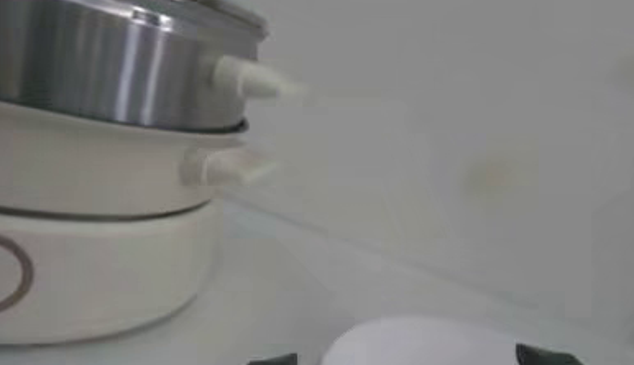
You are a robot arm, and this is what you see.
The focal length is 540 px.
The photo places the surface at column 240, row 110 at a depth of 0.406 m.
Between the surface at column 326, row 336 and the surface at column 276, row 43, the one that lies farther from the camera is the surface at column 276, row 43.
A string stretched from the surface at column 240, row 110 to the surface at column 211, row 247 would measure 0.117 m.
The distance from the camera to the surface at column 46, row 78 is 0.293 m.
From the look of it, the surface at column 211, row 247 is 0.451 m from the camera.
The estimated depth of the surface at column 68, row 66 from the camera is 0.296 m.
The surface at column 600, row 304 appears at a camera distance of 0.660 m.
